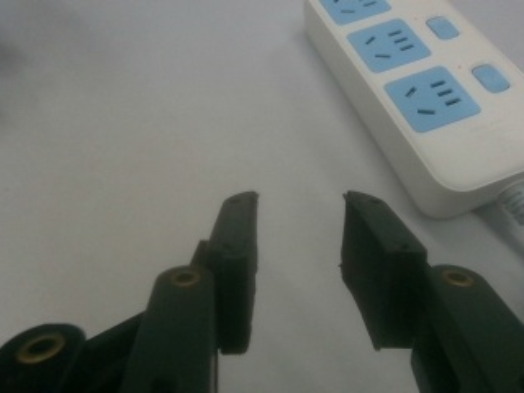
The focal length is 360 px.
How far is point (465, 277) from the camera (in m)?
0.07
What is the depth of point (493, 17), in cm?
23.5
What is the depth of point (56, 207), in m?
0.20
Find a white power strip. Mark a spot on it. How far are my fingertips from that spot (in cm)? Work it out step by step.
Where the fingertips would meet: at (297, 217), depth ≈ 11.2 cm
White power strip: at (447, 105), depth ≈ 16.7 cm
Ahead = object depth − fingertip depth = 16.7 − 11.2 = 5.5 cm
Right of the fingertips ≈ 7.5 cm
Down from the fingertips ≈ -4.9 cm
Straight-line distance = √(ahead² + right² + down²) = √(5.5² + 7.5² + (-4.9)²) = 10.5 cm
